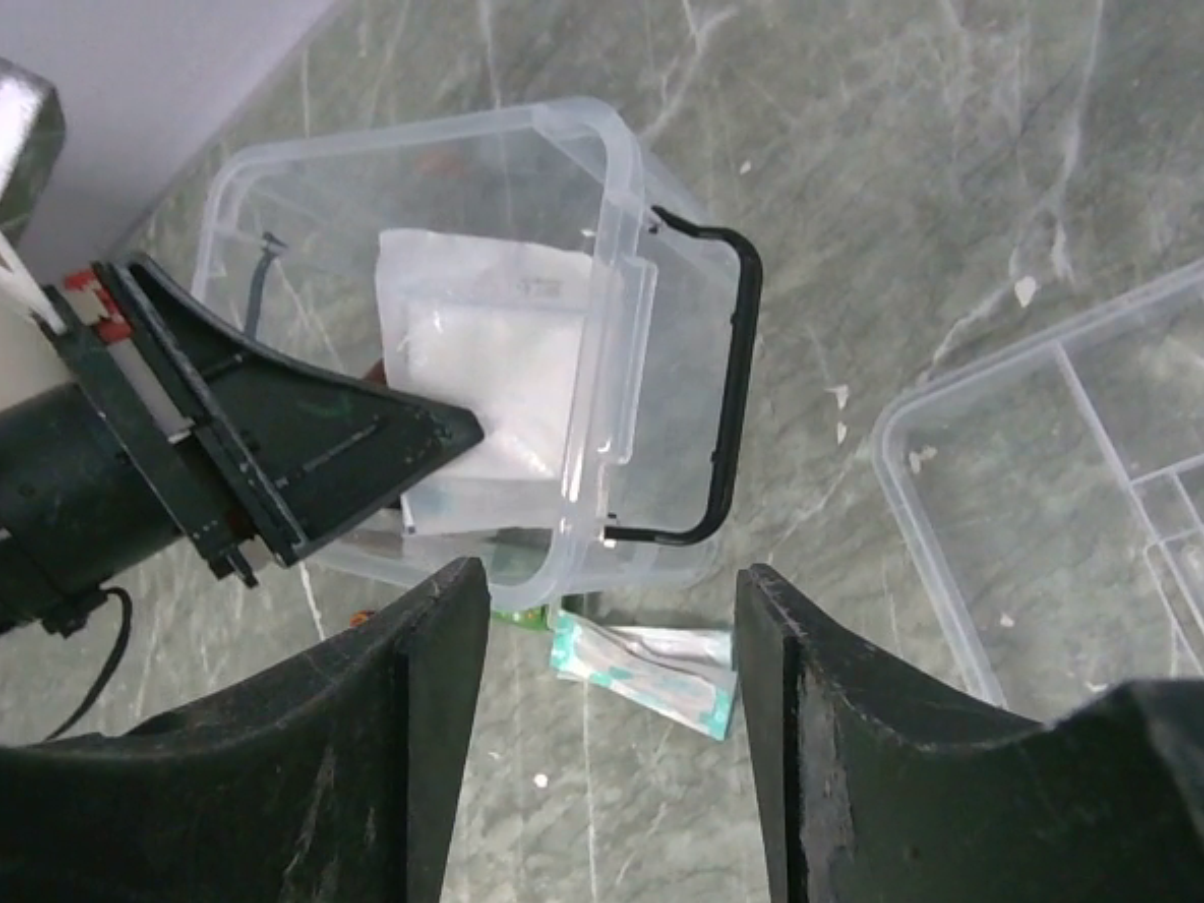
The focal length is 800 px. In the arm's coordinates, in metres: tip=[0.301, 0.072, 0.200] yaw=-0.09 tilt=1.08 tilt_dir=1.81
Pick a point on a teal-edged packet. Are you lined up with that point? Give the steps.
Teal-edged packet: at (647, 670)
Where the gripper would land if it went straight down: (880, 571)
Offset right in the picture: about -0.097 m
Offset up in the picture: about -0.043 m
Picture right, in the arm's axes = (cos(yaw), sin(yaw)) = (cos(-0.09), sin(-0.09)) = (0.996, -0.090)
Picture up, in the arm's axes = (-sin(yaw), cos(yaw)) = (0.090, 0.996)
Move = offset right * picture right + offset up * picture up = -0.097 * (0.996, -0.090) + (-0.043) * (0.090, 0.996) = (-0.100, -0.034) m
Goal = tip + move = (0.301, 0.072) + (-0.100, -0.034) = (0.201, 0.038) m
Length of the move = sqrt((-0.100)^2 + (-0.034)^2) = 0.106 m
Lined up (within 0.02 m)? 0.106 >= 0.02, so no
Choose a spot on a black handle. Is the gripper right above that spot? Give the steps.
Black handle: at (733, 387)
Where the gripper would land if it went straight down: (880, 571)
Offset right in the picture: about -0.029 m
Offset up in the picture: about 0.062 m
Picture right, in the arm's axes = (cos(yaw), sin(yaw)) = (cos(-0.09), sin(-0.09)) = (0.996, -0.090)
Picture up, in the arm's axes = (-sin(yaw), cos(yaw)) = (0.090, 0.996)
Move = offset right * picture right + offset up * picture up = -0.029 * (0.996, -0.090) + 0.062 * (0.090, 0.996) = (-0.023, 0.064) m
Goal = tip + move = (0.301, 0.072) + (-0.023, 0.064) = (0.278, 0.136) m
Length of the move = sqrt((-0.023)^2 + 0.064^2) = 0.068 m
Lined up (within 0.02 m)? 0.068 >= 0.02, so no
